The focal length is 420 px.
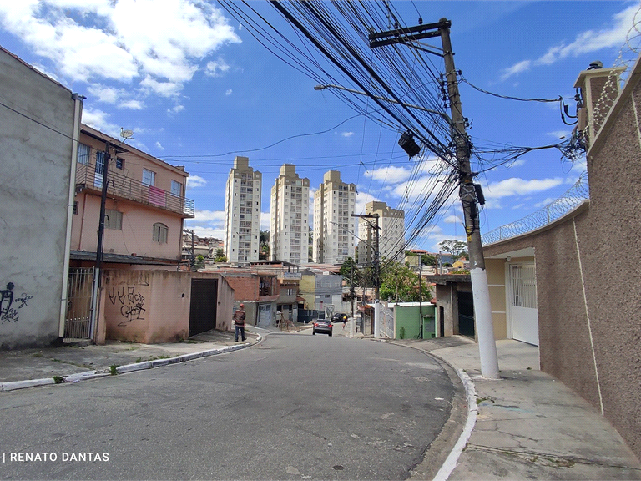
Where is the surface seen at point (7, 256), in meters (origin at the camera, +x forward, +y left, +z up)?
(9.61, 7.25, -0.38)

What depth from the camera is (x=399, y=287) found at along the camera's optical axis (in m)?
33.8

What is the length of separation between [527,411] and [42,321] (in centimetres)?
1086

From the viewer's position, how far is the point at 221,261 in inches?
3133

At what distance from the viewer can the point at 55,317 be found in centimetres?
1072

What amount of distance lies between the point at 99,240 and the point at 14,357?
450 centimetres

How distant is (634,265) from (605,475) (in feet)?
6.72

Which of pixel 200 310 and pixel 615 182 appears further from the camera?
pixel 200 310

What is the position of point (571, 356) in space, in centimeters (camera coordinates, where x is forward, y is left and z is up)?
(757, -446, -207)

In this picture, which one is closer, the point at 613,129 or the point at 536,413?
the point at 613,129

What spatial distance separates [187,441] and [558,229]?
7535 mm

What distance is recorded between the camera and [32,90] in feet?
34.4

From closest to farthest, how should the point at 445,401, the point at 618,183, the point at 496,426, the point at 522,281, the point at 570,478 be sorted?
1. the point at 570,478
2. the point at 618,183
3. the point at 496,426
4. the point at 445,401
5. the point at 522,281

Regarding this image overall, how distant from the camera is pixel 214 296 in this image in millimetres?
18565

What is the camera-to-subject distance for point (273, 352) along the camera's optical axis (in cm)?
1330

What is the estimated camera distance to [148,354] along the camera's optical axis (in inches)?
431

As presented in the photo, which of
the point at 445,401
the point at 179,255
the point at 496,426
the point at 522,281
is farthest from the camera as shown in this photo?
the point at 179,255

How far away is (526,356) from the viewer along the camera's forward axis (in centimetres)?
1151

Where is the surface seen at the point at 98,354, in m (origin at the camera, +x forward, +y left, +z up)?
(10.32, 5.51, -2.82)

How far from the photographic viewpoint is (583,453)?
4614 mm

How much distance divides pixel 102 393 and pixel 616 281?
7.31 metres

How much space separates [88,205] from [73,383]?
40.5ft
